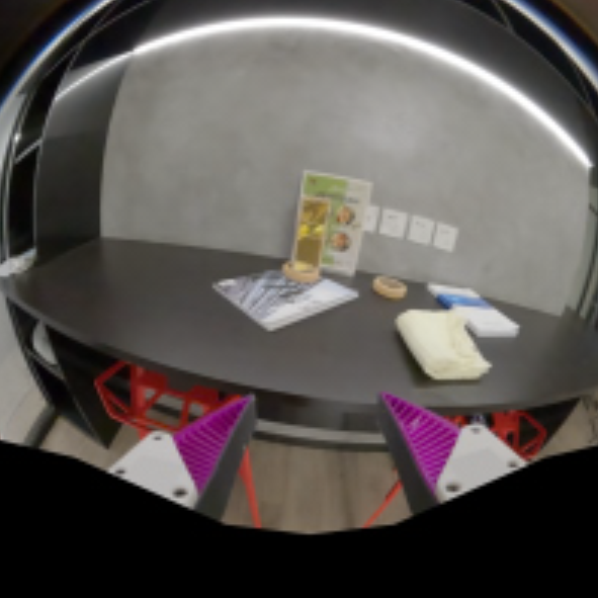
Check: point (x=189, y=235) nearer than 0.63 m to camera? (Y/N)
N

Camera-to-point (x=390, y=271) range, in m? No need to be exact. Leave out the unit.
0.90

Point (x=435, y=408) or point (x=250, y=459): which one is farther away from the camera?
point (x=250, y=459)

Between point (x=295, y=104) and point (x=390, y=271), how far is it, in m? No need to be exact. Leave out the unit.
0.66

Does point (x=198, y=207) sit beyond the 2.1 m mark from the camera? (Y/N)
N

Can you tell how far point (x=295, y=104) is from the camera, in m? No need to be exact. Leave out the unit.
0.69

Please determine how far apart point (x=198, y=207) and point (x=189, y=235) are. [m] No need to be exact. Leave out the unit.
0.11

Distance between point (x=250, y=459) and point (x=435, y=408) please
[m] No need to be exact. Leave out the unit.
1.20

